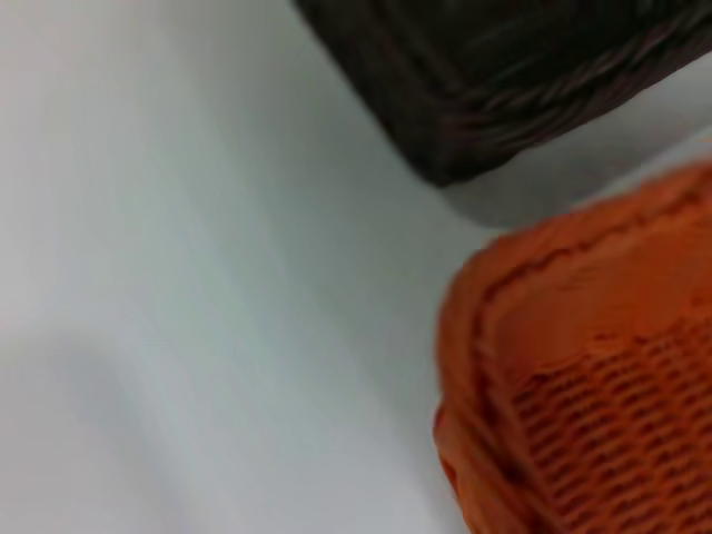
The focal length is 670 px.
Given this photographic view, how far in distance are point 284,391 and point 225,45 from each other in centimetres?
15.9

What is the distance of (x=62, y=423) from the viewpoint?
25.7 cm

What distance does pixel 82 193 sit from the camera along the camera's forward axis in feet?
0.932

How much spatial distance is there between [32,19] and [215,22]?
81 mm

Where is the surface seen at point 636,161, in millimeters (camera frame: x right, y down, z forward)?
(126, -49, 314)

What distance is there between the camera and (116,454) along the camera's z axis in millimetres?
255

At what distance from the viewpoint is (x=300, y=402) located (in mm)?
268

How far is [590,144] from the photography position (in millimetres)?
313

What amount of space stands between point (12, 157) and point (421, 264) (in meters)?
0.178

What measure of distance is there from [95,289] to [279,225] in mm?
78

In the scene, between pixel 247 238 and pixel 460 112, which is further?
pixel 247 238

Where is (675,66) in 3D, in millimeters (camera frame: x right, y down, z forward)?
(107, -70, 234)

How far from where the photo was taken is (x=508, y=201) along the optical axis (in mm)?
301

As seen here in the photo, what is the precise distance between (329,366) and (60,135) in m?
0.152

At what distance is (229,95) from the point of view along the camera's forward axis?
30.2 centimetres

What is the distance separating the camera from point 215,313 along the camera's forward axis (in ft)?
0.902

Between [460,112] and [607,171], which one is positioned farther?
[607,171]

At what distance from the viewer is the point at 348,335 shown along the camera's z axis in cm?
27.8

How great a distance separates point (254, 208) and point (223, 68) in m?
0.069

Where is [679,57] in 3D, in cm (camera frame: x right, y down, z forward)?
(10.8, -7.2, 23.2)
